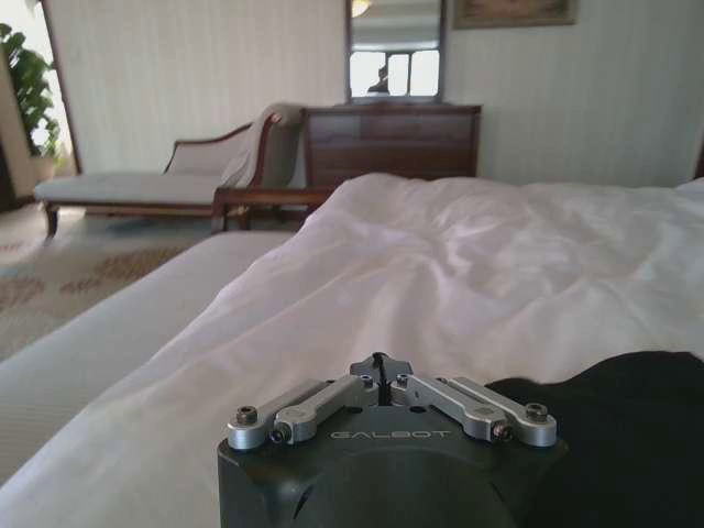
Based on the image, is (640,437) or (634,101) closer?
(640,437)

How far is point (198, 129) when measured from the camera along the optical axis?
11.268ft

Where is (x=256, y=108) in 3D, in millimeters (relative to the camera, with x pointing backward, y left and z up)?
(-3319, 743, 1244)

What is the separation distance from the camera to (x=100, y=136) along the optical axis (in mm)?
3577

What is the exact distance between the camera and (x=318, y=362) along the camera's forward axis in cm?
38.5

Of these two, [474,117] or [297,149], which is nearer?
[474,117]

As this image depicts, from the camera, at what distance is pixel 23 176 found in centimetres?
398.0

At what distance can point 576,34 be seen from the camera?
9.385ft

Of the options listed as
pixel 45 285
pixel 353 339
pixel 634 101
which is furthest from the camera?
pixel 634 101

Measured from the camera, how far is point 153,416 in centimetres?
28.6

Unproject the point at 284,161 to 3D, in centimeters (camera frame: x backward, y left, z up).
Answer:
(-304.5, 48.7, 76.7)

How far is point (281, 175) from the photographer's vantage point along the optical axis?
307.8 centimetres

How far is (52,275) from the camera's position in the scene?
2461mm

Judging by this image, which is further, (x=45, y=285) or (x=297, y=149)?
(x=297, y=149)

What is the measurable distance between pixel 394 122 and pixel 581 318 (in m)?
2.51

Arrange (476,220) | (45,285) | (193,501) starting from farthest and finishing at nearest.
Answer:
(45,285), (476,220), (193,501)

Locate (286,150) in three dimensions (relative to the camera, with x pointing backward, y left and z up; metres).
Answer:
(-3.013, 0.467, 0.835)

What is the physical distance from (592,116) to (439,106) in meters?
1.17

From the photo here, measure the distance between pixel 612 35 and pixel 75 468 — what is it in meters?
3.59

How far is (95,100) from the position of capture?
3.48m

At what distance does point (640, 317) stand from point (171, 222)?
3.56 meters

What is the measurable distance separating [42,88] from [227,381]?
4.72m

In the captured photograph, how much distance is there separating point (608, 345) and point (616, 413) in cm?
11.9
